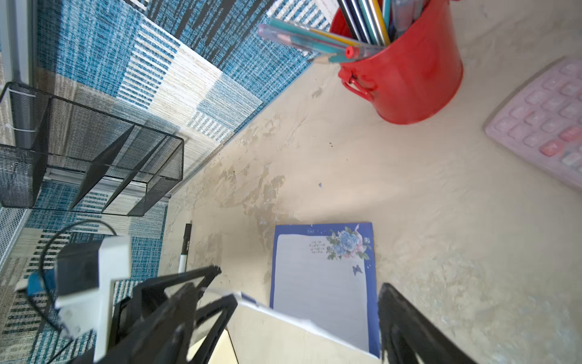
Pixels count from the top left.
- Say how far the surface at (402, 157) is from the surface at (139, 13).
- Close to 45.7 cm.
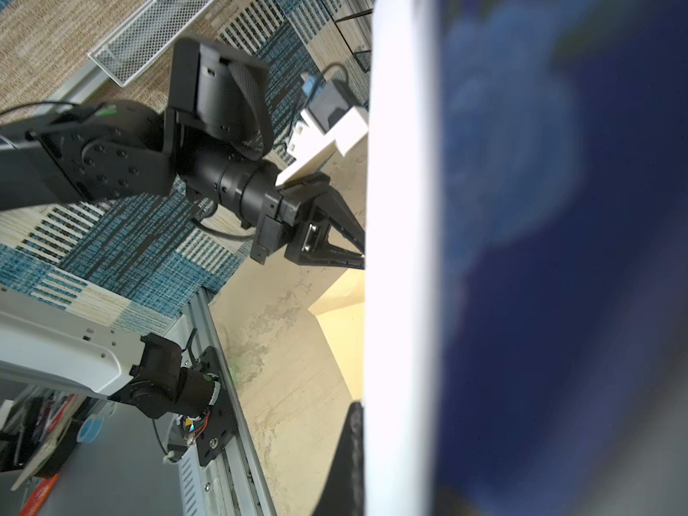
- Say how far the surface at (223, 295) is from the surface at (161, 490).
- Close to 33.7 cm.
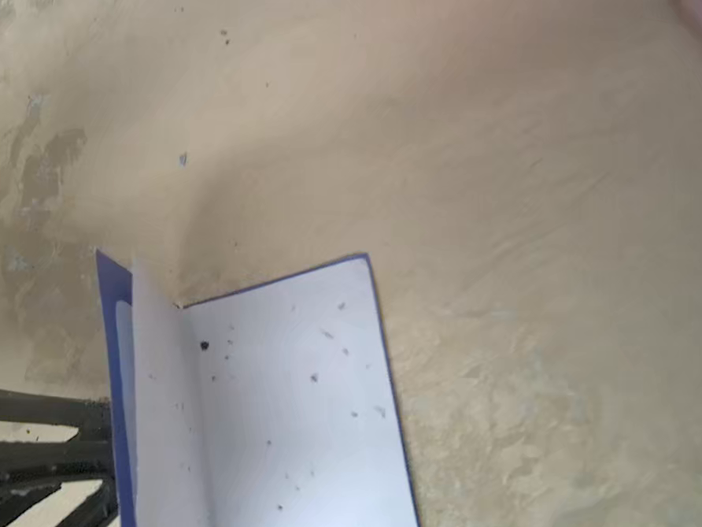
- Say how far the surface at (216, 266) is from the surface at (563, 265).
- Close to 13.4 cm.
